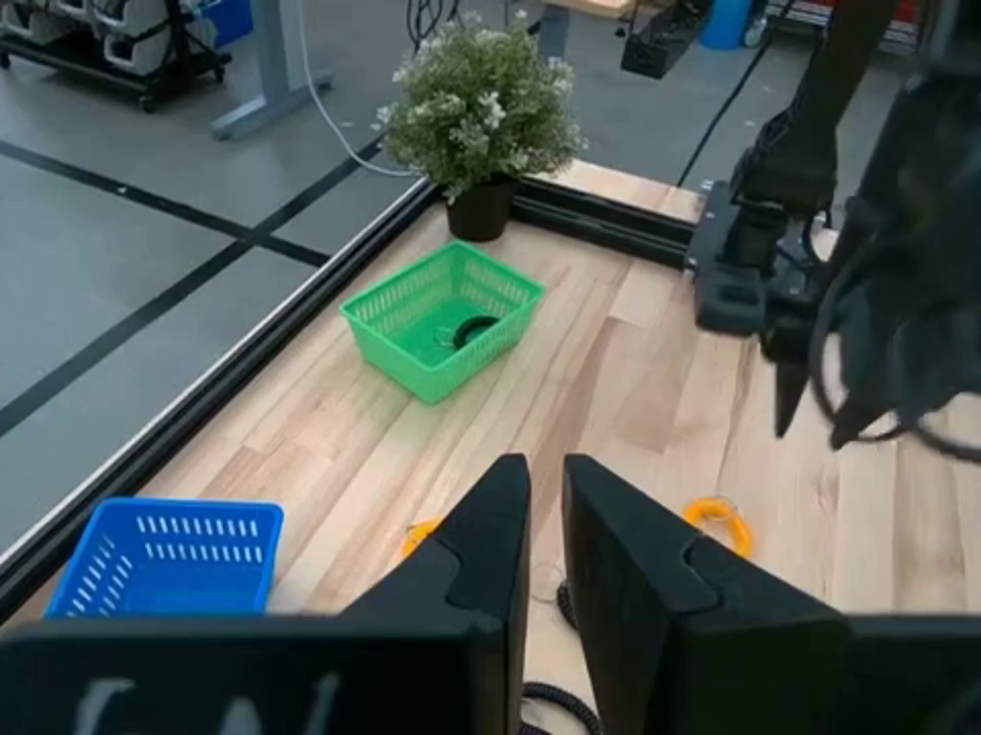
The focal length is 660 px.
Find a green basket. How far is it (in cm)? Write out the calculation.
Position in the image: (456, 286)
Edges: (410, 266), (486, 365)
Size in pixels = √((486 - 410)² + (365 - 266)²) = 125 px
Actual size ≈ 11.9 cm
Depth = focal length × actual size / size in pixels = 660 × 11.9 / 125 = 62.8 cm
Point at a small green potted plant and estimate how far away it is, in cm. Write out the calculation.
Position in the image: (479, 125)
Edges: (414, 55), (535, 172)
Size in pixels = √((535 - 414)² + (172 - 55)²) = 168 px
Actual size ≈ 15.7 cm
Depth = focal length × actual size / size in pixels = 660 × 15.7 / 168 = 61.7 cm
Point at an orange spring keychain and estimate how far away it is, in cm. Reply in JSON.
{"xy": [712, 509], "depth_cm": 50.4}
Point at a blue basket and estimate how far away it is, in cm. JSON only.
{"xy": [170, 554], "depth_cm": 43.3}
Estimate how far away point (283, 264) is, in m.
2.101
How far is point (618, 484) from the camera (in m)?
0.091
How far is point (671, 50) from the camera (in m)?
1.978
